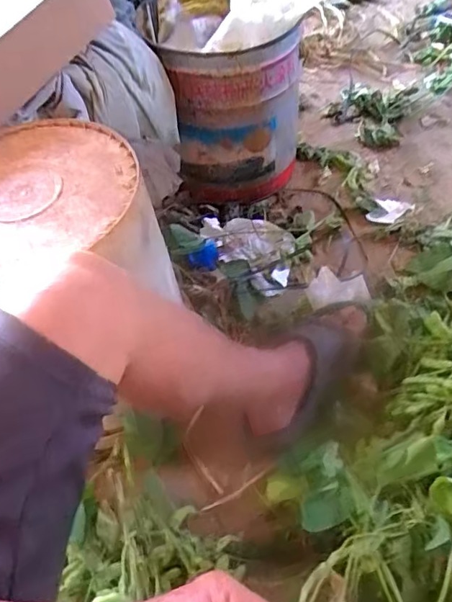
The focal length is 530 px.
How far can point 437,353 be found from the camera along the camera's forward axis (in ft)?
2.478

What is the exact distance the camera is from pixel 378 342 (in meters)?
0.796

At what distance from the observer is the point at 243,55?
33.56 inches

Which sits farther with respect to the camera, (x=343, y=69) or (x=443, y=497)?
(x=343, y=69)

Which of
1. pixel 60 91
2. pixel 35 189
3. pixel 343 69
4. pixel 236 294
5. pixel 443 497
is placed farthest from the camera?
pixel 343 69

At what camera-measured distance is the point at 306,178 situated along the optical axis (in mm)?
1123

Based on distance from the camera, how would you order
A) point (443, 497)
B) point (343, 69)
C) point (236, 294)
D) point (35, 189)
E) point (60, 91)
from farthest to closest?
1. point (343, 69)
2. point (236, 294)
3. point (60, 91)
4. point (35, 189)
5. point (443, 497)

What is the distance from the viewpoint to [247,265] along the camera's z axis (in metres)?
0.885

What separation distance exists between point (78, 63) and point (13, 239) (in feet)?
1.279

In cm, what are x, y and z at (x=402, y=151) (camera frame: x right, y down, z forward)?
(38.6, -32.8, 116.5)

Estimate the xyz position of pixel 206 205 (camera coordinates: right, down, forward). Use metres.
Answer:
(-0.038, -0.189, 1.032)

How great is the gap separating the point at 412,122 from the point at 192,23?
1.813 feet

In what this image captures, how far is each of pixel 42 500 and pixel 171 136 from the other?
710 mm

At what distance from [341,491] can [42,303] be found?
0.330 meters

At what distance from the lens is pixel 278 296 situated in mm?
899

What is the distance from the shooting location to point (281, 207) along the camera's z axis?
3.525ft

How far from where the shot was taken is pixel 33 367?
363 millimetres

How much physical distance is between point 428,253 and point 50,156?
661mm

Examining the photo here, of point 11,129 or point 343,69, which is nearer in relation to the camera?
point 11,129

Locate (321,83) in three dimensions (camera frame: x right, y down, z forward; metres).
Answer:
(0.248, -0.567, 1.372)

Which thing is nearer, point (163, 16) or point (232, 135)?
point (232, 135)

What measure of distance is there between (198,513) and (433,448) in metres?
0.318

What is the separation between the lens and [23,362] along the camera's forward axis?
363 mm
